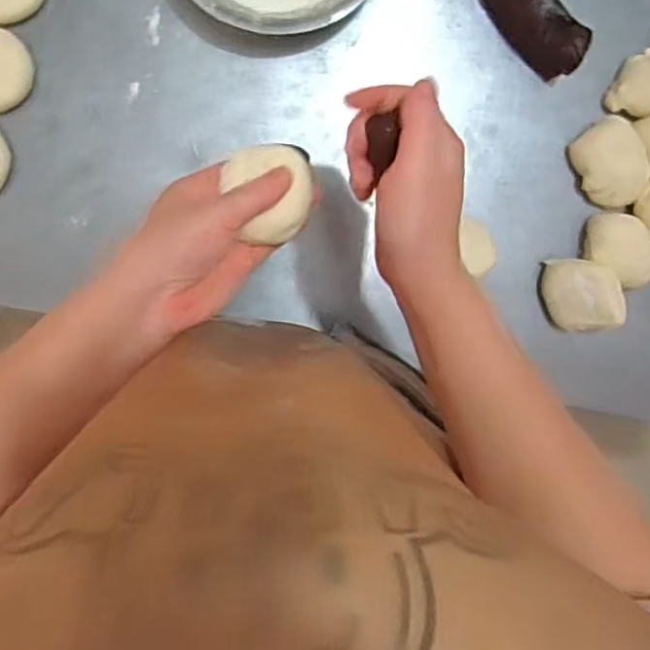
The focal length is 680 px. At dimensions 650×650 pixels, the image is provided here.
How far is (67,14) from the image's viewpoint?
54.2 centimetres

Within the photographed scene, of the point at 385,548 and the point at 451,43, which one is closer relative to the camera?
the point at 385,548

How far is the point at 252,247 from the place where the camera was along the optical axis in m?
0.434

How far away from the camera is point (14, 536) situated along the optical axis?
0.236 metres

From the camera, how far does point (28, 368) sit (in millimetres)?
364

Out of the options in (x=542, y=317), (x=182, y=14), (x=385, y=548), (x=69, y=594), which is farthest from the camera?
(x=542, y=317)

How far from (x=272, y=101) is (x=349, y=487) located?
402mm

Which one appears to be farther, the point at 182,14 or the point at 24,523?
the point at 182,14

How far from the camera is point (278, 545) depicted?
0.768ft

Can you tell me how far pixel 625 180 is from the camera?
0.576 m

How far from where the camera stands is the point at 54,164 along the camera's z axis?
0.559 meters

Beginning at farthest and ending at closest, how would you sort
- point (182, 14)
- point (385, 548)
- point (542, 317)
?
point (542, 317) > point (182, 14) > point (385, 548)

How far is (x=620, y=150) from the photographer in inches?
22.21

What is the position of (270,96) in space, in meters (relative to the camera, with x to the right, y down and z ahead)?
(-0.049, -0.201, 0.569)

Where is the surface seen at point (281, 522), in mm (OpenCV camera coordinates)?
(-15, 63, 242)

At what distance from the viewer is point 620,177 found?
574mm

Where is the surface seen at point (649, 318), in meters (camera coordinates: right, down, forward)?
(0.280, -0.011, 0.611)

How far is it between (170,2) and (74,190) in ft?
0.602

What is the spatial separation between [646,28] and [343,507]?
1.809 ft

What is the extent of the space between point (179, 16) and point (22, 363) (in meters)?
0.347

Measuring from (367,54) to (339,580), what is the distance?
1.541ft
